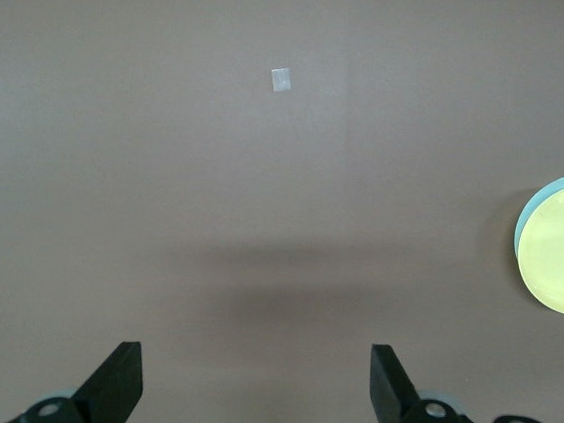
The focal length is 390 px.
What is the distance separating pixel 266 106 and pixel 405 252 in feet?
0.95

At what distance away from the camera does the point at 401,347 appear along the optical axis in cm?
59.4

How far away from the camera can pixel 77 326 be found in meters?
0.62

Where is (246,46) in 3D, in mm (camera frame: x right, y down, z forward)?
(-48, -228, 531)

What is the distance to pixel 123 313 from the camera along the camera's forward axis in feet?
1.99

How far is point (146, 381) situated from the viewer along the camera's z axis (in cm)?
62.4

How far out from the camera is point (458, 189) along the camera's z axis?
1.807 ft

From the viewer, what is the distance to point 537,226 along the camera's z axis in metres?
0.54

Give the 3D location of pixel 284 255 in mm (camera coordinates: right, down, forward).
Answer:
(3, 65, 579)

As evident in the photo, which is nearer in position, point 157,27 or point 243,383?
point 157,27

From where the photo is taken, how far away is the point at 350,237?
569mm

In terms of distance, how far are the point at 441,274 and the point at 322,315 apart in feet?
0.61

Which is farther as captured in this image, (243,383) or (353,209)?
(243,383)

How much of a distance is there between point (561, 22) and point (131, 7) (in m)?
0.58

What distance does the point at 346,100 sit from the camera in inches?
21.13

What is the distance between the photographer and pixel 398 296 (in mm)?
581

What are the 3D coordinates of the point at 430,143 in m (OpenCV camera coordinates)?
(0.208, -0.095, 0.541)

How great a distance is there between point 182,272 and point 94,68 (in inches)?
12.61

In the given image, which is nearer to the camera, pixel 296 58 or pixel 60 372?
pixel 296 58

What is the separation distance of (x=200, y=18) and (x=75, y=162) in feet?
0.91

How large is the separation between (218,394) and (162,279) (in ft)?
0.68
